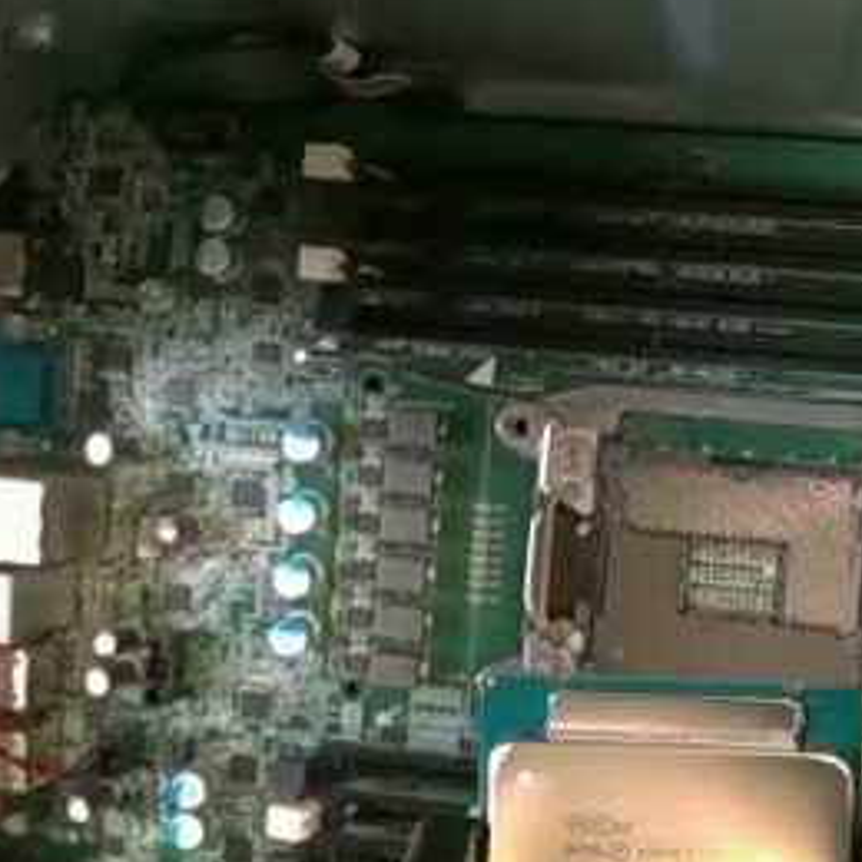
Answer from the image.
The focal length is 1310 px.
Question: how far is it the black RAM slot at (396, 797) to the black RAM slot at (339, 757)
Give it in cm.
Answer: 1.5 centimetres

